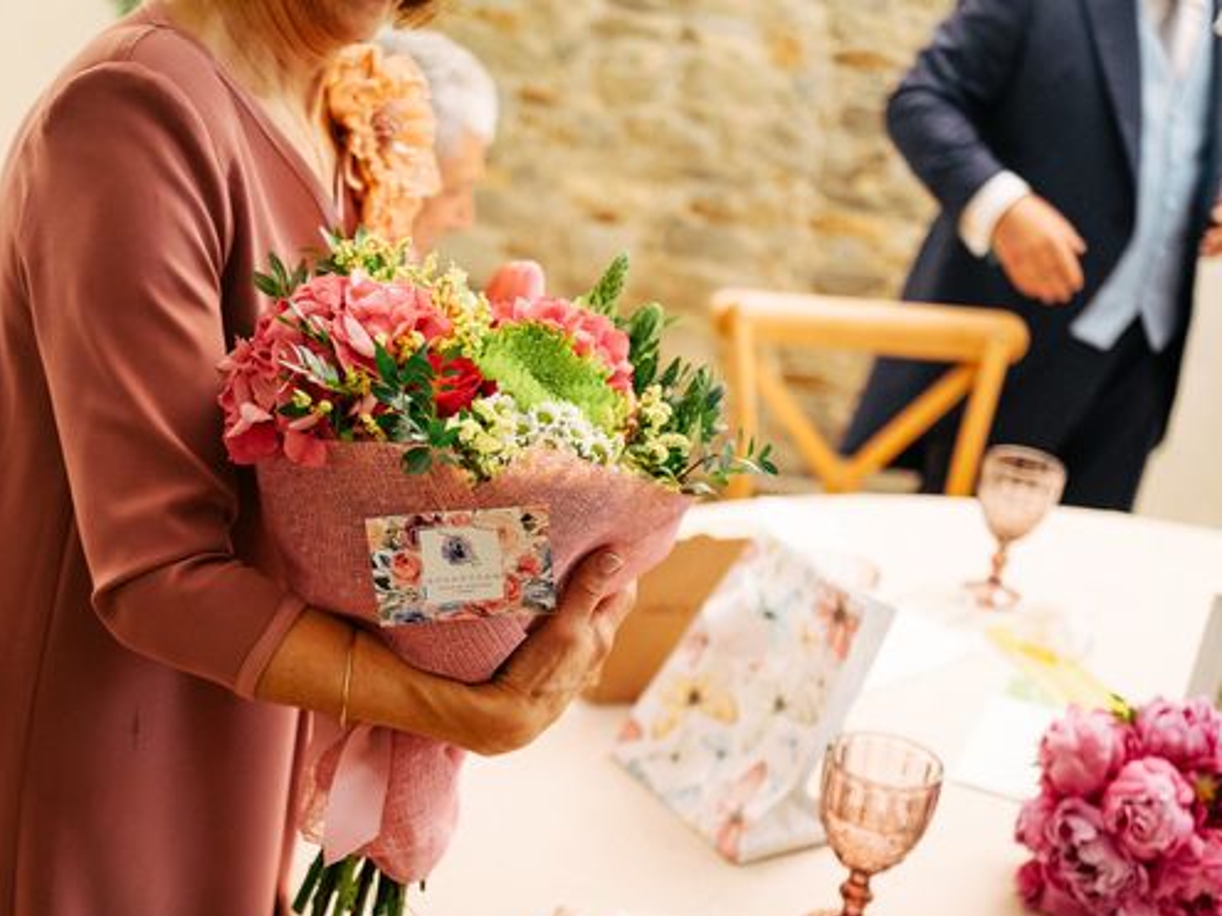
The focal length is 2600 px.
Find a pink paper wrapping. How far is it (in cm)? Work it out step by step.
Position in the image: (336, 576)
Edges: (327, 857), (534, 453)
Span in the image = √((534 - 327)² + (857 - 453)²) = 454 px
True span ≈ 28.5 cm
Distance = focal length · true span / span in the image = 2600 · 28.5 / 454 = 163.2 cm
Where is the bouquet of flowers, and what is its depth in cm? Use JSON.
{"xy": [448, 502], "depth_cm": 157.4}
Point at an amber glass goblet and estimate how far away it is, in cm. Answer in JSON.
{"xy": [867, 838], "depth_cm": 180.4}
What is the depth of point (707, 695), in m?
2.04
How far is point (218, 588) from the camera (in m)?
1.61
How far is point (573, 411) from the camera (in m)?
1.56
